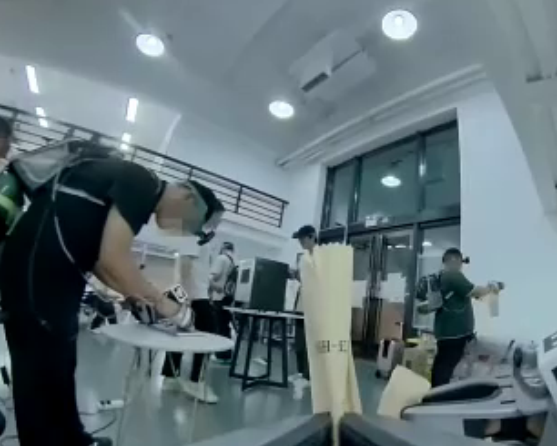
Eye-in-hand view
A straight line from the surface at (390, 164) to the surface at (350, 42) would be 7.7ft long.
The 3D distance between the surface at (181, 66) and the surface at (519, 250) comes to 22.4ft.
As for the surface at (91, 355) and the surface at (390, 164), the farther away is the surface at (390, 164).
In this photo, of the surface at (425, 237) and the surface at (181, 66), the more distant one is the surface at (181, 66).
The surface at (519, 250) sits 8.4ft from the camera.
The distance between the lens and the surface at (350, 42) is 13.9ft.
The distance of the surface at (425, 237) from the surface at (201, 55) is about 18.1ft.
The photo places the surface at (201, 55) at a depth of 17.5ft.
